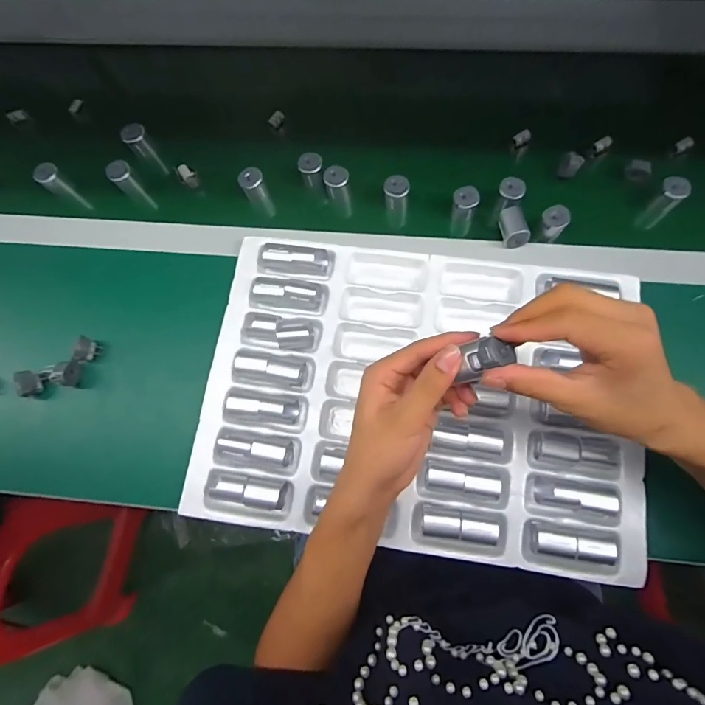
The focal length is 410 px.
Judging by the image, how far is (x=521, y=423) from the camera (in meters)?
0.422

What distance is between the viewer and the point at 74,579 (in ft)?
3.008

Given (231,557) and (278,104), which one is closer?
(278,104)

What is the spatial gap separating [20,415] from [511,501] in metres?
0.555

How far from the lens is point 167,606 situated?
3.640ft

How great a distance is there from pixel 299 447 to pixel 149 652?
102.1cm

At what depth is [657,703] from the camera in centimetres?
25.7

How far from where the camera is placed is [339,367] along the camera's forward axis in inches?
18.39

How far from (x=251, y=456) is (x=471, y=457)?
0.224 meters

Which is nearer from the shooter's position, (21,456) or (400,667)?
(400,667)

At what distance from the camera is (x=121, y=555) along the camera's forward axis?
3.356 feet

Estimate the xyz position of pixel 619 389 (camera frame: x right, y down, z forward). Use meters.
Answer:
(0.170, 0.024, 0.255)

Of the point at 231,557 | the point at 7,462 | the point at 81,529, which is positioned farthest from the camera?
the point at 231,557

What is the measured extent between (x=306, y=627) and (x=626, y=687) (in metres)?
0.236

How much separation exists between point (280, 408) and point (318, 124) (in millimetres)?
500

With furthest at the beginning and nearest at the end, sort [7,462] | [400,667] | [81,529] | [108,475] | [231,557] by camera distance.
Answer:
1. [231,557]
2. [81,529]
3. [108,475]
4. [7,462]
5. [400,667]

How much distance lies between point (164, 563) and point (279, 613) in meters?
0.911

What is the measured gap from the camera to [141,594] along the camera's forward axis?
43.13 inches

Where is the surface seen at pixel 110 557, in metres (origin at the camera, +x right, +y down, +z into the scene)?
(-0.554, 0.470, 0.987)

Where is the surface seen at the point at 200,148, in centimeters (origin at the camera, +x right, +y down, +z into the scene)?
(-23.6, -31.9, 65.8)

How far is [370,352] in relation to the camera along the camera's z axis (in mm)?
469

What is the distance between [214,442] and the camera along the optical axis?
44.7 cm

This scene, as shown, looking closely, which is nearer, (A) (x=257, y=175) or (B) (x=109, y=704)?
(A) (x=257, y=175)
